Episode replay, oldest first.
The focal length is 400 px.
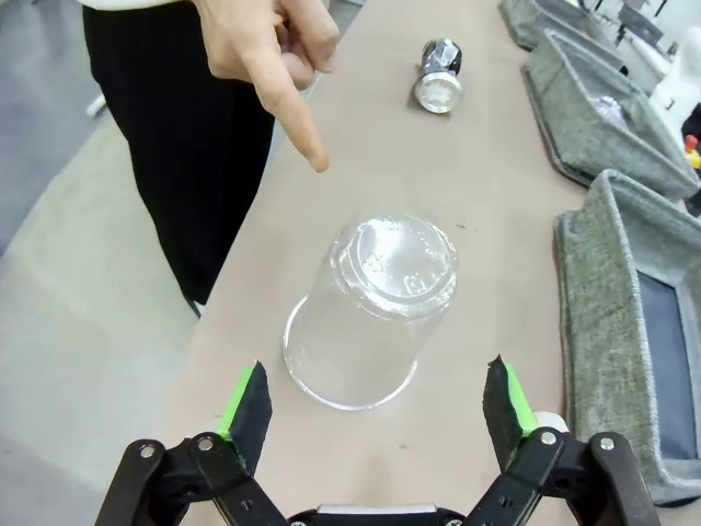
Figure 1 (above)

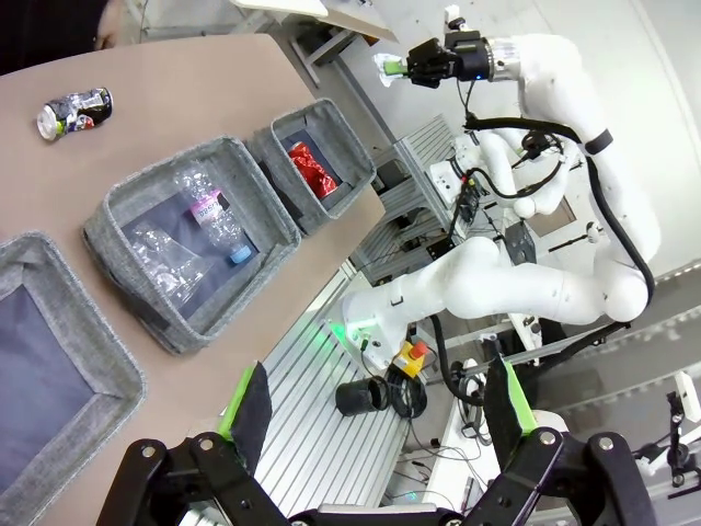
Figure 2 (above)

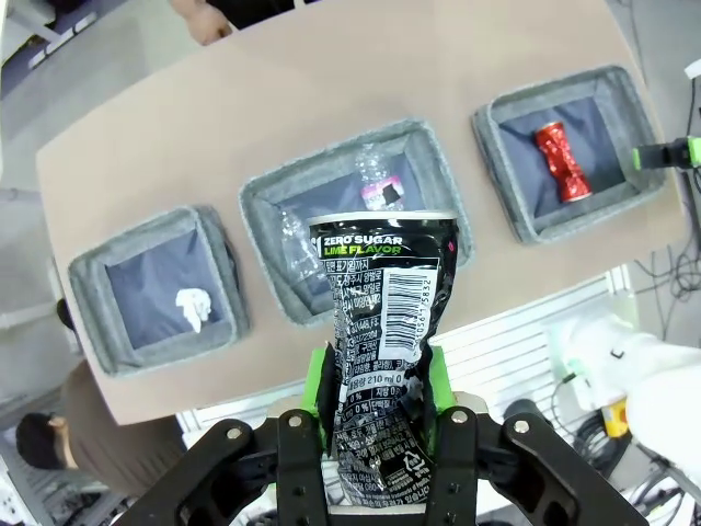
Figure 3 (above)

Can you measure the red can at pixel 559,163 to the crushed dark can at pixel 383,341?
546 mm
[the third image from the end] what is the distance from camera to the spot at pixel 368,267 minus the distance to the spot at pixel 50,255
-962 mm
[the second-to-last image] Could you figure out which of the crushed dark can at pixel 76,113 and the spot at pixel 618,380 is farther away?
the spot at pixel 618,380
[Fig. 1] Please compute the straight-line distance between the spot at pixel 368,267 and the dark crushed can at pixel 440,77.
309 mm
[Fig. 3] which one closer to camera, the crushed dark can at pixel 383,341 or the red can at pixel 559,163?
the crushed dark can
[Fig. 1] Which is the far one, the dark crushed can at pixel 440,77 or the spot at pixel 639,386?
the dark crushed can at pixel 440,77
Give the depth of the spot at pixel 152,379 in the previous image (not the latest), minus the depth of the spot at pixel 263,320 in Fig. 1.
194 mm
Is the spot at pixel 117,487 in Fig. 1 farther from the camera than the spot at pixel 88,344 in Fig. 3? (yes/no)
no
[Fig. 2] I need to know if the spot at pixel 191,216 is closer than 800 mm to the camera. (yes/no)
yes
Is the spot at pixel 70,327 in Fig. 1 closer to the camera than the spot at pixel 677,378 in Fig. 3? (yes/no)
no
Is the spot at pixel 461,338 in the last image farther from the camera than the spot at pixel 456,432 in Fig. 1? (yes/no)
yes
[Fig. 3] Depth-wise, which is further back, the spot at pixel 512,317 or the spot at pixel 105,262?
the spot at pixel 512,317
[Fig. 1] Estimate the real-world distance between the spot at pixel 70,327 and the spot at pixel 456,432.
1250 mm
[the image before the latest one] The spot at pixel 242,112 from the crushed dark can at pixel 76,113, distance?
382 mm
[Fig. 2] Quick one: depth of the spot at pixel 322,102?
871 mm
